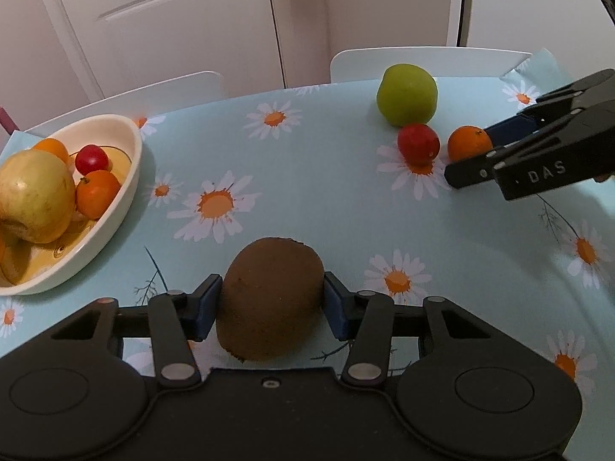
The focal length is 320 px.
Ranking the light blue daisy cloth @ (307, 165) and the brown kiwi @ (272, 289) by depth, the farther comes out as the light blue daisy cloth.
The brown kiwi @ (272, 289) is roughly 4 cm across.
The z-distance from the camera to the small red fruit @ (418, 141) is 20 cm.
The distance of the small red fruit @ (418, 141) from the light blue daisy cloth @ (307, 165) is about 8 cm.
